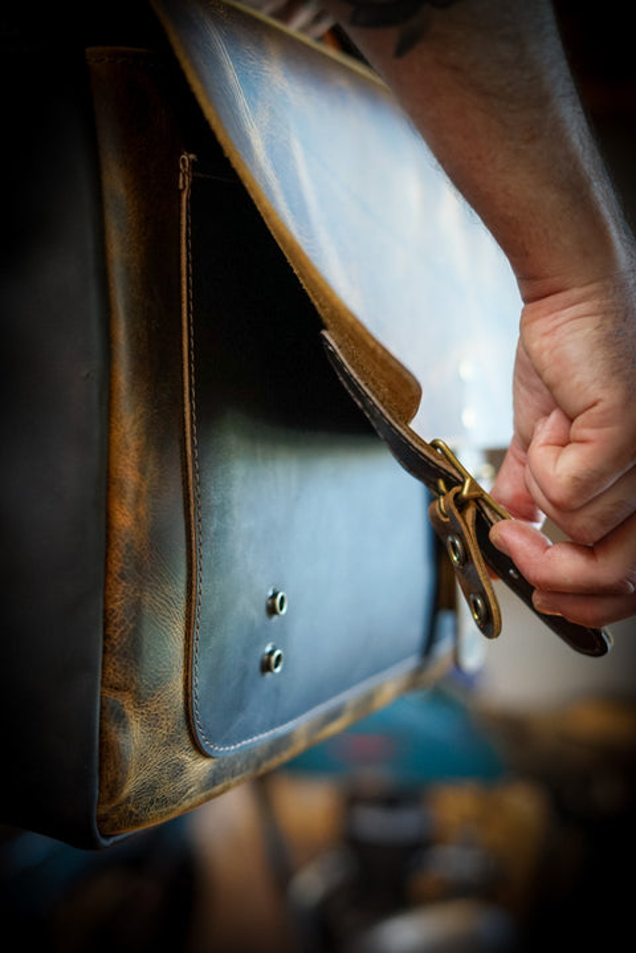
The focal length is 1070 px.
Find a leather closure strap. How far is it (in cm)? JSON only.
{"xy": [460, 517], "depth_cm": 41.8}
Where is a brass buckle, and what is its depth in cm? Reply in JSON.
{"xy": [467, 485], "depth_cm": 41.7}
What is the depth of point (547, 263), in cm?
38.0
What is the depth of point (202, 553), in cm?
42.2
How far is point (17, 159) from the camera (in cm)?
40.9
